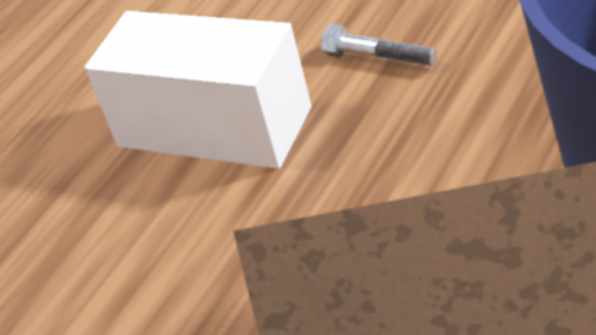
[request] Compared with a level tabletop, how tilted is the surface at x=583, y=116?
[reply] 83°.
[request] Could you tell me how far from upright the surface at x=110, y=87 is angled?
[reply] 0°.
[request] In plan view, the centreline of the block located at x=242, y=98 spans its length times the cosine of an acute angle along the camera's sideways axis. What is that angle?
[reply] 21°.
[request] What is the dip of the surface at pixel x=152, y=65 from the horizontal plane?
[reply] 0°.
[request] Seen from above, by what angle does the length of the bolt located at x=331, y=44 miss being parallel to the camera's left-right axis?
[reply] 28°.
